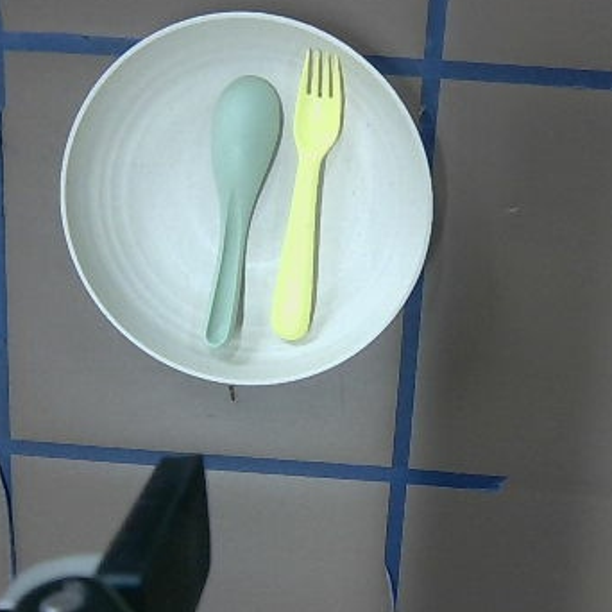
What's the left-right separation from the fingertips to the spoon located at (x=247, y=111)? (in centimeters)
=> Left by 9.7 centimeters
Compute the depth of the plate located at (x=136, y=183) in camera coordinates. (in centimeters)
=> 45.6 centimeters
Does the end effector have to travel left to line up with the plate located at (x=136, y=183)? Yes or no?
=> Yes
